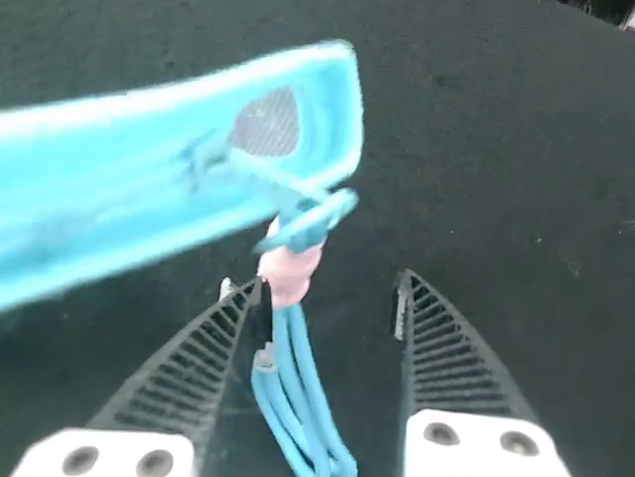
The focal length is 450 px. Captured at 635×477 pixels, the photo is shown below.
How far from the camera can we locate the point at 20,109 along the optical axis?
25.8cm

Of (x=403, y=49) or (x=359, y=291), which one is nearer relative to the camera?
(x=359, y=291)

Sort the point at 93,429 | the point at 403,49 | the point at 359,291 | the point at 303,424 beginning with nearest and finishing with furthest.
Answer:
the point at 93,429, the point at 303,424, the point at 359,291, the point at 403,49

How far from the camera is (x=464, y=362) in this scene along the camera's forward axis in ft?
0.334

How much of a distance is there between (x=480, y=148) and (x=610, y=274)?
9.5 cm

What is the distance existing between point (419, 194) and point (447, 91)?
0.080 metres

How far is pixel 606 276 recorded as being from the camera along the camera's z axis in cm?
23.2

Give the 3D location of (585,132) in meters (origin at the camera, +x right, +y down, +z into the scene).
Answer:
(0.166, -0.061, 0.275)

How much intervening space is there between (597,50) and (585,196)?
127mm

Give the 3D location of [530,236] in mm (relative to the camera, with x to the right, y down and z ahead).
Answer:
(116, 2, 240)

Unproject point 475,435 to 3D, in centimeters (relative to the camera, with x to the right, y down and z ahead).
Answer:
(3.0, 3.7, 8.3)

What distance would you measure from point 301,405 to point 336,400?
1.64 inches

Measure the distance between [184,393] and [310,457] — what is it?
0.091 m

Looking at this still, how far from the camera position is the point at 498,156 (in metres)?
0.262

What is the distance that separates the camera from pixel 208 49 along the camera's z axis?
0.946ft

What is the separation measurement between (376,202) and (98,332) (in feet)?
0.488

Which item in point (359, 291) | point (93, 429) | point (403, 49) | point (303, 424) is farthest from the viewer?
point (403, 49)

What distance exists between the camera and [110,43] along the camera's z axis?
288 mm

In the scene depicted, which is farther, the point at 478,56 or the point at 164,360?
the point at 478,56

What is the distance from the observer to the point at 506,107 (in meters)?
0.280

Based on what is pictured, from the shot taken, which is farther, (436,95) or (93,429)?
(436,95)

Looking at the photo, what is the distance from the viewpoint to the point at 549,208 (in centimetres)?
24.9

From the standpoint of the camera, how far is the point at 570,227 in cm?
24.4
